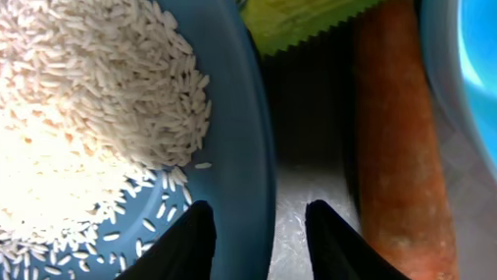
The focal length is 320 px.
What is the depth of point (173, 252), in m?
0.070
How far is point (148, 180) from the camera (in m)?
0.119
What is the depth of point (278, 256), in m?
0.121
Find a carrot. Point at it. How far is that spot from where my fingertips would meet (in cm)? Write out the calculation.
Where the fingertips would meet: at (253, 218), depth ≈ 9.5 cm
Carrot: at (396, 124), depth ≈ 8.9 cm
Ahead = object depth − fingertip depth = 8.9 − 9.5 = -0.6 cm
Right of the fingertips ≈ 4.0 cm
Down from the fingertips ≈ -2.8 cm
Total distance = √(ahead² + right² + down²) = √((-0.6)² + 4.0² + (-2.8)²) = 4.9 cm
